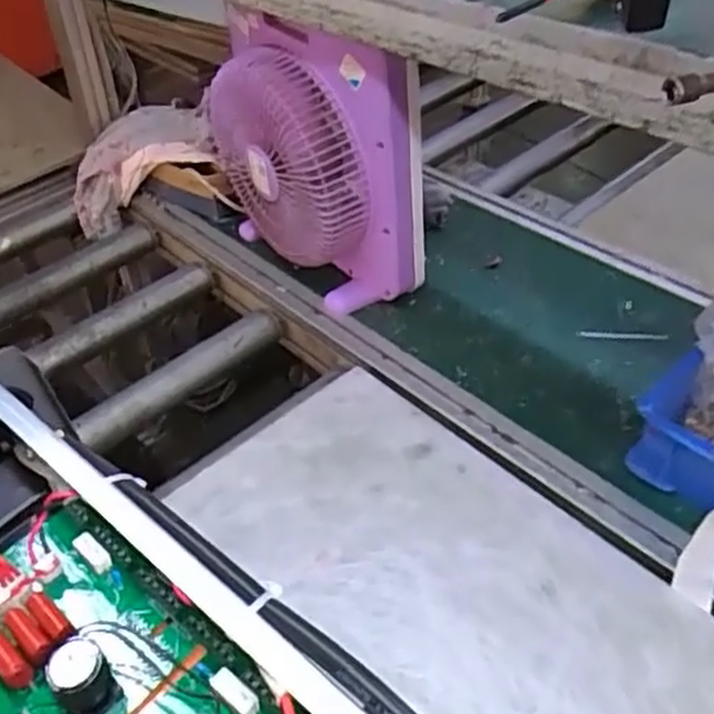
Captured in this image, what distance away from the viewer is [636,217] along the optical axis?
1.109m

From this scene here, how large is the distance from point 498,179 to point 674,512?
688 mm

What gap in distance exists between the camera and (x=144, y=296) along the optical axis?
3.197 ft

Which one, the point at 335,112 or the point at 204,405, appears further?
the point at 204,405

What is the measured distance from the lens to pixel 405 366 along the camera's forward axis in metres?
0.841

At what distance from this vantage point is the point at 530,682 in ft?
1.969

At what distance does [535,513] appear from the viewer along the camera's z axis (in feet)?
2.287

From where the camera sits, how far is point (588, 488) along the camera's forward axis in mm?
734

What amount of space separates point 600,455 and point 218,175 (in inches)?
25.33

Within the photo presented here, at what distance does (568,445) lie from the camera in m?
0.763

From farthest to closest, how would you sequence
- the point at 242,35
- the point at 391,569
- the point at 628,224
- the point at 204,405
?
the point at 204,405 → the point at 628,224 → the point at 242,35 → the point at 391,569

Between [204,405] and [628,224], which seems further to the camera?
[204,405]

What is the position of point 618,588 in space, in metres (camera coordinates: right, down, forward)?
(0.214, 0.191, 0.653)

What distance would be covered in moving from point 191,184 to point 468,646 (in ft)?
2.465

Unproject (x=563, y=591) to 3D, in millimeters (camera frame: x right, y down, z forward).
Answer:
(170, 194, 651)

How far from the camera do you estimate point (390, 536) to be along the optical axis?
2.250 ft

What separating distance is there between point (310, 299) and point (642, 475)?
0.427m

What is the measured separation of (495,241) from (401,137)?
1.015ft

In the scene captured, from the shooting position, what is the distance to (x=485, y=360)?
0.834 metres

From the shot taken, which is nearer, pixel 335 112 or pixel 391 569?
pixel 391 569

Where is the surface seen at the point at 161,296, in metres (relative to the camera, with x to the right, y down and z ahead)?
(-0.270, -0.084, 0.996)

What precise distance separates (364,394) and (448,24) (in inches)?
15.32

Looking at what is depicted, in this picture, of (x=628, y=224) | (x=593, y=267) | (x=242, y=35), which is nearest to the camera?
(x=242, y=35)
